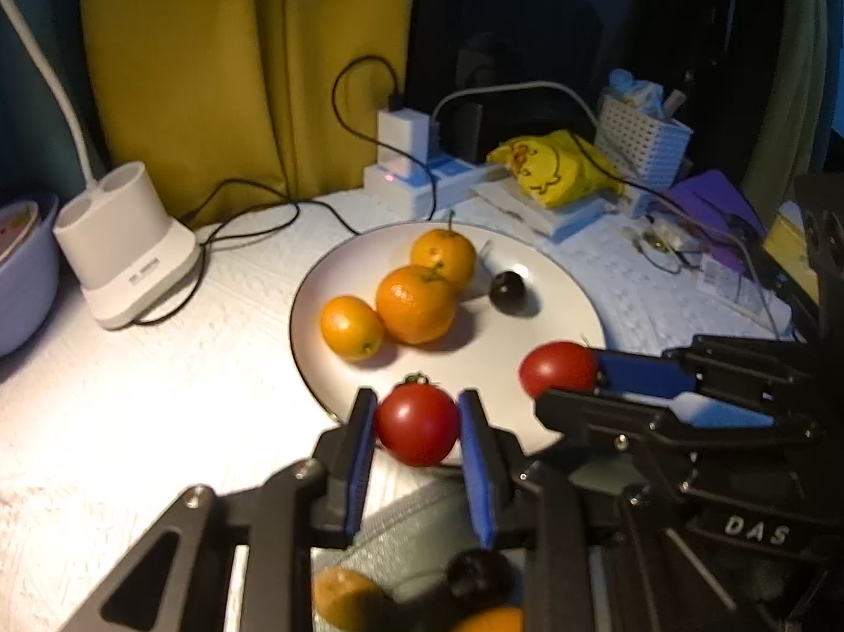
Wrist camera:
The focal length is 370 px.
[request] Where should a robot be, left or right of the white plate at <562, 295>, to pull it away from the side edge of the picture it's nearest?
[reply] left
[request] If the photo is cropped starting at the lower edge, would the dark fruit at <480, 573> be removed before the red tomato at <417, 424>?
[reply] yes
